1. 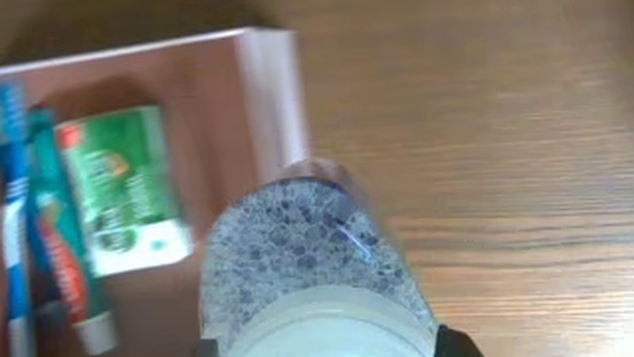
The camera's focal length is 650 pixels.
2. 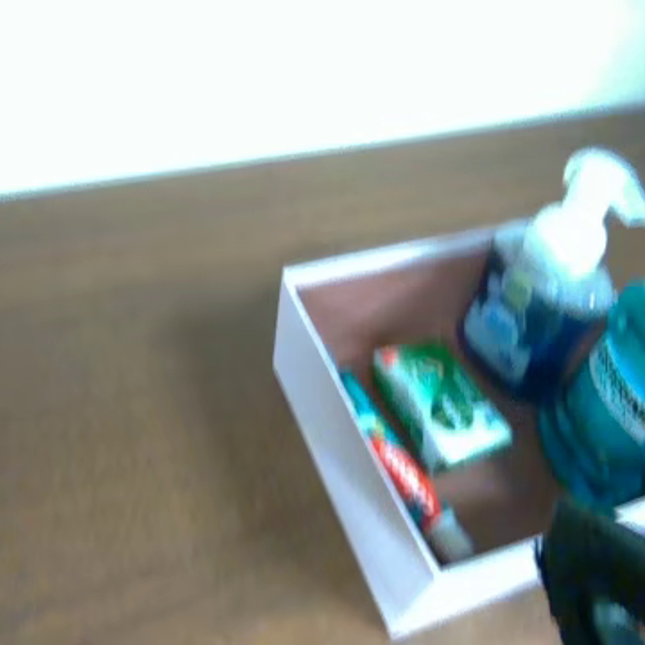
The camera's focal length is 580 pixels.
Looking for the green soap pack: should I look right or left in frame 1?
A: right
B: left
B
